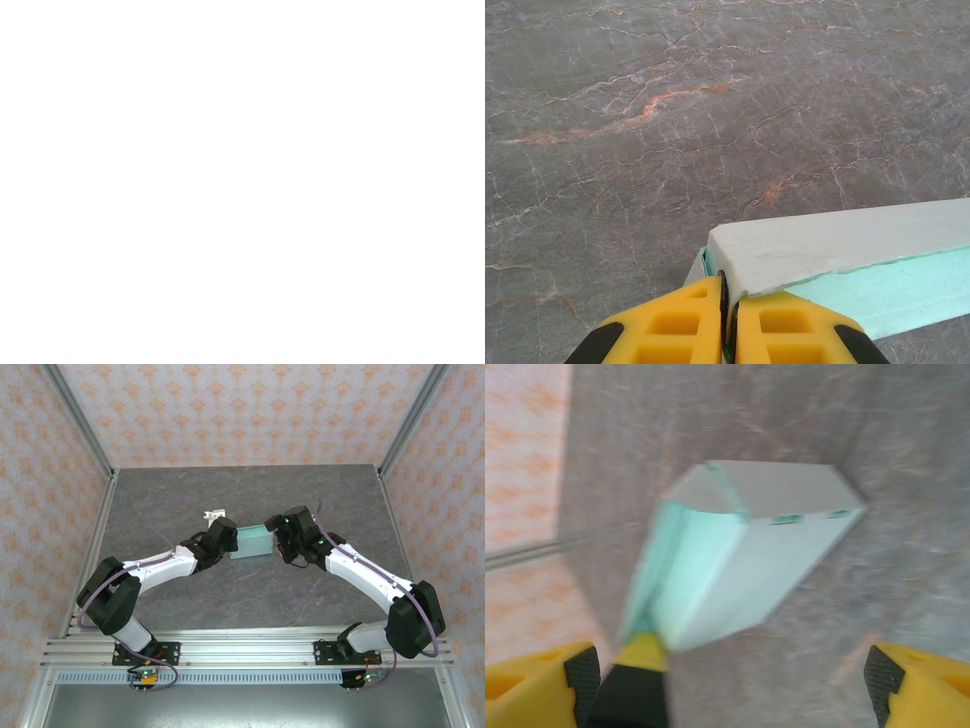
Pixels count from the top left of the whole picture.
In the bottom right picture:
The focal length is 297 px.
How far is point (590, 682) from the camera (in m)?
0.089
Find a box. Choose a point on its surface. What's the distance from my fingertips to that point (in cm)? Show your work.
Where the fingertips would meet: pixel (731, 655), depth ≈ 9.3 cm
Box: pixel (743, 553), depth ≈ 16.1 cm
Forward = object depth - fingertip depth = 16.1 - 9.3 = 6.8 cm
Right of the fingertips ≈ 0.6 cm
Down from the fingertips ≈ -3.0 cm
Total distance = √(forward² + right² + down²) = √(6.8² + 0.6² + (-3.0)²) = 7.5 cm
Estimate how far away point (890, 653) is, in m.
0.080
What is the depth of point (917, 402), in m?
0.162
